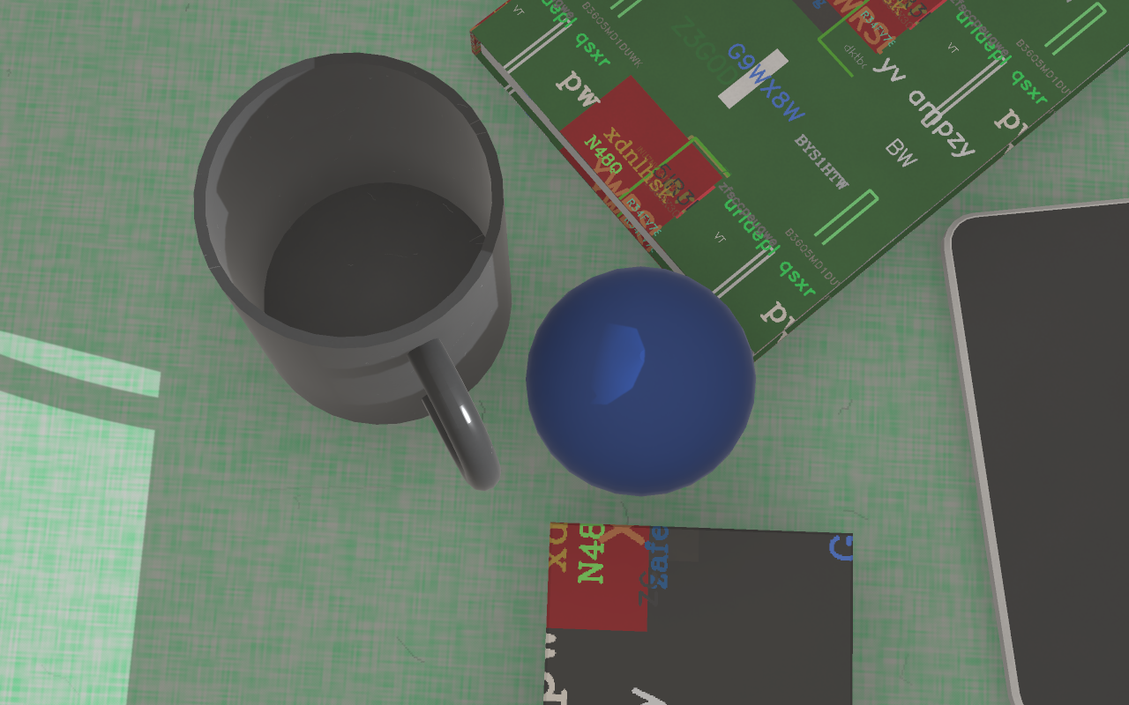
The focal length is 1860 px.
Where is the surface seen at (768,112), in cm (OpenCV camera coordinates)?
(6.3, -7.4, 57.4)

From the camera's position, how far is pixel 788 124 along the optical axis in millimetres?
573

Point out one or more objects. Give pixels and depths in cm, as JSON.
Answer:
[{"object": "ball", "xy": [640, 381], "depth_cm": 50.7}]

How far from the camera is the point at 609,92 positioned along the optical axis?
575 mm

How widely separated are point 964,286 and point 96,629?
0.284 meters

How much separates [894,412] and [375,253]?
0.552 ft

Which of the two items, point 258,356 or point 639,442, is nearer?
point 639,442

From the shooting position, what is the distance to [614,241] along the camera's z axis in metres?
0.584

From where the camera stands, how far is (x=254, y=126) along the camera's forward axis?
498 millimetres

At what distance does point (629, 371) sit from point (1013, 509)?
134 millimetres

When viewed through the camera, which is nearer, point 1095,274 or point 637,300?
point 637,300

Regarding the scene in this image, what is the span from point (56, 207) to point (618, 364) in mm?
197

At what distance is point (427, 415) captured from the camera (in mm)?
571

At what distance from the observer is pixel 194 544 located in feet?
1.845

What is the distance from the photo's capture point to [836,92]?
57.6 cm

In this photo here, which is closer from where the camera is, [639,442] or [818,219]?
[639,442]

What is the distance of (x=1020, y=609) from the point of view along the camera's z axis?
0.552m

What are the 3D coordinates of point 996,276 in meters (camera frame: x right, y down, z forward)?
(0.133, -0.024, 0.574)
